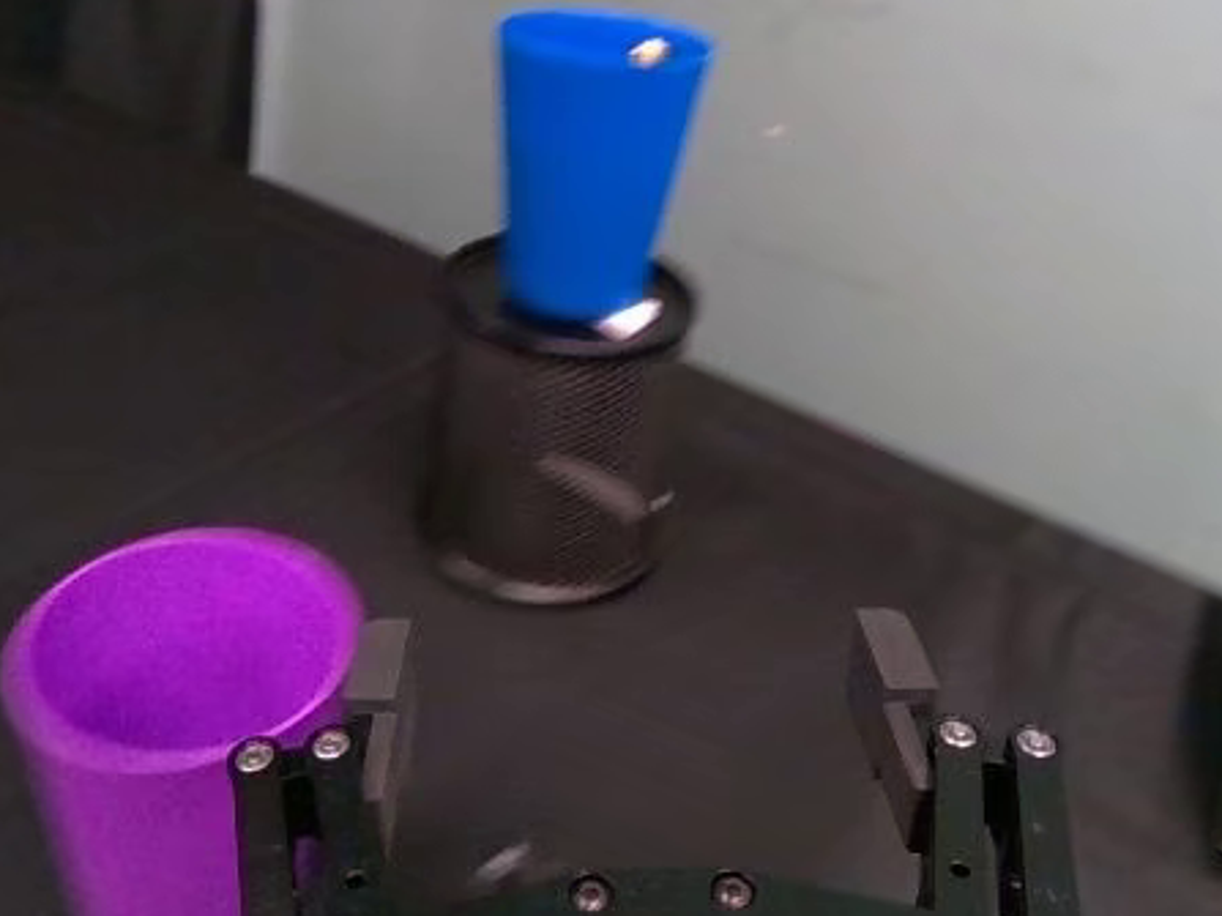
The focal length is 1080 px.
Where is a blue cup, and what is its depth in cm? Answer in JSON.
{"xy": [600, 86], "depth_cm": 28.7}
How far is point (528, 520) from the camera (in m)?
0.34
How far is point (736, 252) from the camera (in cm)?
84.6
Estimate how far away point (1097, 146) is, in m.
0.68
